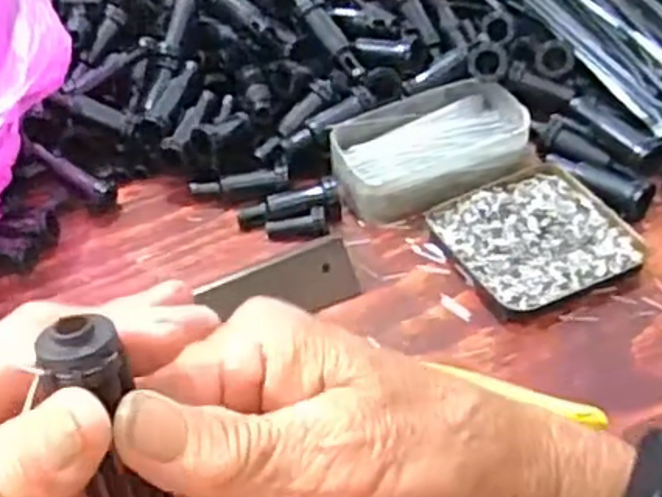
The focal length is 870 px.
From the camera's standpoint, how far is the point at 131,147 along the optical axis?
596 millimetres

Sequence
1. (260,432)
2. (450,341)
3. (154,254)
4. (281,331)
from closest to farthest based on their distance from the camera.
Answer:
(260,432) → (281,331) → (450,341) → (154,254)

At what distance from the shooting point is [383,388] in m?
0.228

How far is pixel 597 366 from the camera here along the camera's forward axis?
1.555 ft

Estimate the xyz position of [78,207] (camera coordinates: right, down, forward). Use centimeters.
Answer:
(-16.7, -2.7, 56.5)

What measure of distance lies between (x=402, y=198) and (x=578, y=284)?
0.113 meters

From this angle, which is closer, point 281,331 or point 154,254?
point 281,331

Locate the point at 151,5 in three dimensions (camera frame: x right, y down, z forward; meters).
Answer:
(-0.130, -0.176, 0.626)

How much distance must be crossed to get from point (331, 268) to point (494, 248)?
97mm

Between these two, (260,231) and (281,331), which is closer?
(281,331)

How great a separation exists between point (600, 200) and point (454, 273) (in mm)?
98

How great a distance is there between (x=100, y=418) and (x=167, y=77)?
44.6 cm

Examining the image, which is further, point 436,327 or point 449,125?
point 449,125

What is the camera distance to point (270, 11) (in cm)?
59.8

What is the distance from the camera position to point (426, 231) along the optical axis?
21.50 inches

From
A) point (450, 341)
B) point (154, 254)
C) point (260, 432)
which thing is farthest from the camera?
point (154, 254)

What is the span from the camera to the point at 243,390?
0.231m

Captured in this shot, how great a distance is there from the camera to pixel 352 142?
1.890ft

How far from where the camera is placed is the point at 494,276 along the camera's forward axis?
507 mm

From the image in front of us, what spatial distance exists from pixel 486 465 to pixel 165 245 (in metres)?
0.356

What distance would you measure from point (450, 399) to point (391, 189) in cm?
31.3

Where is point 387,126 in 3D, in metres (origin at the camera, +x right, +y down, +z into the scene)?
(0.035, -0.078, 0.573)

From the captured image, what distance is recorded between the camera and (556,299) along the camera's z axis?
49.8 centimetres
